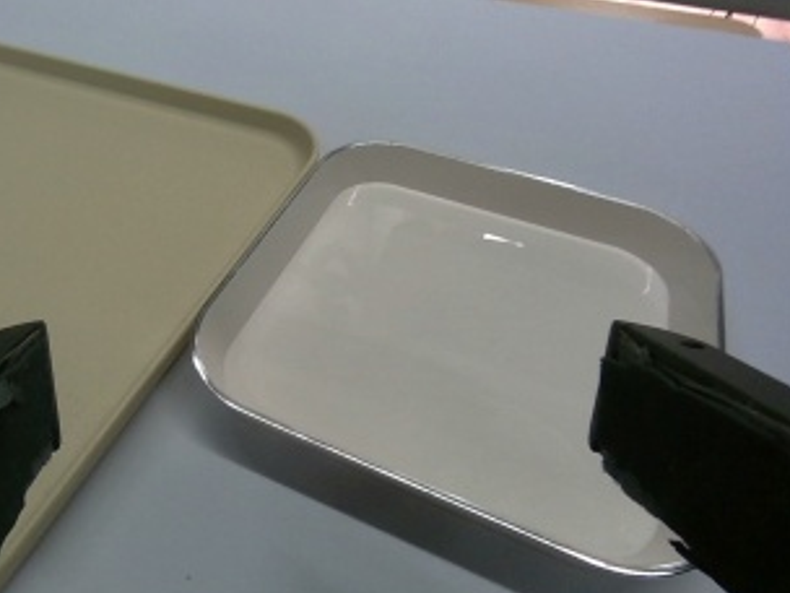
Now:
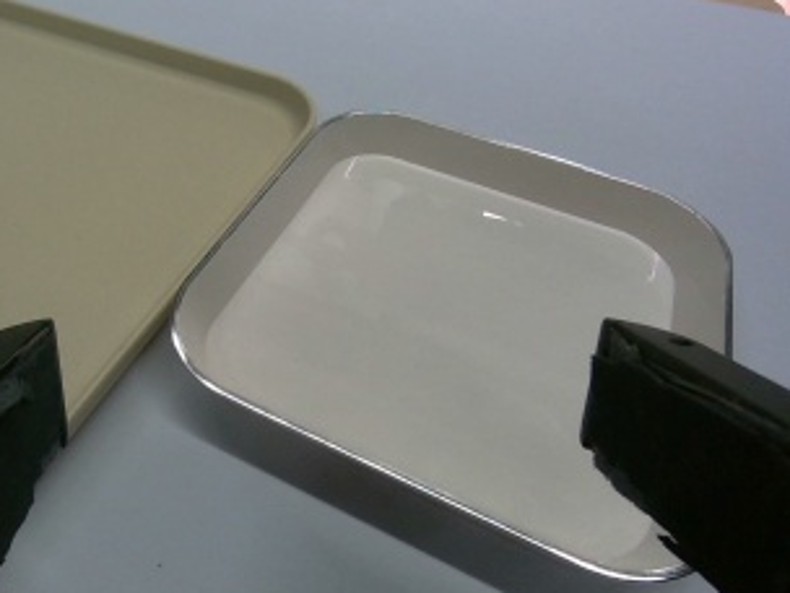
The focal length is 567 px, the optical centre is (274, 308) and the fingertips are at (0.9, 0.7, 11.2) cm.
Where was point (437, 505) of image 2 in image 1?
[451, 511]
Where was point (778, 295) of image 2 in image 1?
[768, 303]
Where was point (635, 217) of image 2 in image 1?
[629, 234]
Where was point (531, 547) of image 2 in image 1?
[542, 547]
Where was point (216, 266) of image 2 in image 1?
[231, 293]
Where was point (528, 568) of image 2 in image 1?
[540, 568]
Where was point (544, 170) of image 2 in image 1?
[542, 193]
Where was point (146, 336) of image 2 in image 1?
[168, 360]
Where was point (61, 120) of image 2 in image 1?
[74, 159]
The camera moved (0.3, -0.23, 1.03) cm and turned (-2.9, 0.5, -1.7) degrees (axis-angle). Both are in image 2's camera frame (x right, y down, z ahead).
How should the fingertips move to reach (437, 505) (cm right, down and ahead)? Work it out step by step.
Match in image 1: (451, 511)
Lens distortion: small
With the camera's turn undone = (451, 511) rotated by (2.9, -0.5, 1.7) degrees = (437, 484)
Shift in y = 484 - 505 = -21 px
Pixels from centre = 484 - 308 = 176 px
Depth = (focal length * move down - pixels from centre * move ahead) / shift = (567 * (-0.23) - 176 * 1.03) / (-21) = (-130.41 - 181.28) / (-21) = -311.69 / (-21) = 14.8 cm
Right of the camera = (x - centre x) * depth / focal length = (437 - 274) * 14.8 / 567 = 4.3 cm
Down from the camera = (y - centre y) * depth / focal length = (505 - 308) * 14.8 / 567 = 5.1 cm
From the fingertips = (right, down, depth) - fingertips = (4.3, 5.1, 14.8) - (0.9, 0.7, 11.2) = (3.4, 4.4, 3.6) cm
Would the fingertips close on that exact spot? no
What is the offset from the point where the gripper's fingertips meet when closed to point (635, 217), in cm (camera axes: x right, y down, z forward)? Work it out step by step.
Match in image 1: (629, 234)
Lens distortion: small
With the camera's turn undone = (629, 234) rotated by (2.9, -0.5, 1.7) degrees = (627, 216)
Shift in x = 627 - 635 = -8 px, too small to triangulate
Depth ≈ 21.5 cm
Right of the camera = (x - centre x) * depth / focal length = (635 - 274) * 21.5 / 567 = 13.7 cm
Down from the camera = (y - centre y) * depth / focal length = (217 - 308) * 21.5 / 567 = -3.5 cm
From the fingertips = (right, down, depth) - fingertips = (13.7, -3.5, 21.5) - (0.9, 0.7, 11.2) = (12.8, -4.2, 10.3) cm
Would the fingertips close on that exact spot? no
